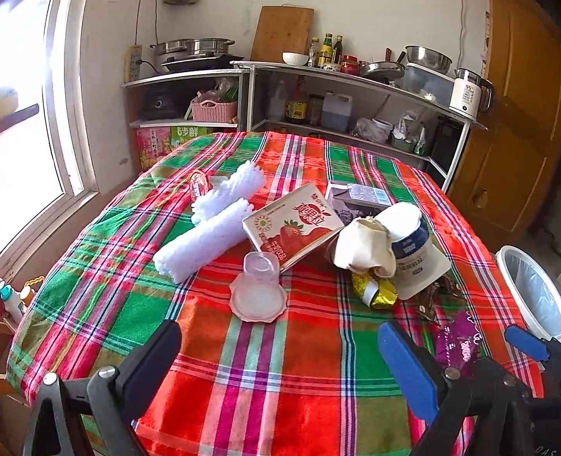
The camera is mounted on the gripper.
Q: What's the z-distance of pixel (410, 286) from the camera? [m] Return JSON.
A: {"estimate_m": 0.190}
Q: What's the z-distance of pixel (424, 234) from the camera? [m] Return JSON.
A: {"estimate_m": 0.170}
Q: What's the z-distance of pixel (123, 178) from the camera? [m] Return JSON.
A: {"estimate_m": 1.191}
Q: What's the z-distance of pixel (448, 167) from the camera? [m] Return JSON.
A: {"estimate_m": 1.002}
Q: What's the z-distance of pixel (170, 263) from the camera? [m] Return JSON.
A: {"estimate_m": 0.169}
